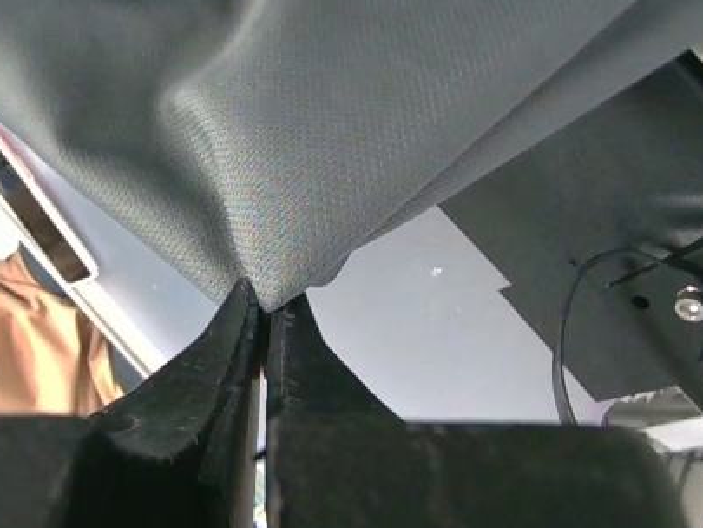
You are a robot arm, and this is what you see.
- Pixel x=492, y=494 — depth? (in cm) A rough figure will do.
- roughly 3 centimeters
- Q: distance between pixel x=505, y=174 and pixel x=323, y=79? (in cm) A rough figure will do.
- roughly 15 centimeters
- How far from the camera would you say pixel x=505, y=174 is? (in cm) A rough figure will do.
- roughly 27 centimeters
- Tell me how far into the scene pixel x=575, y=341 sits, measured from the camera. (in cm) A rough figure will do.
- roughly 30 centimeters
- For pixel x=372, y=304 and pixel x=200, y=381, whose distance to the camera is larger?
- pixel x=372, y=304
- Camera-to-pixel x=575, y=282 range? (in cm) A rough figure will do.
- roughly 28 centimeters
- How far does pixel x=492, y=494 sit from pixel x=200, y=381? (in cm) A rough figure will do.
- roughly 6 centimeters
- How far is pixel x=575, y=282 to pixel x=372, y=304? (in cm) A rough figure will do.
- roughly 12 centimeters
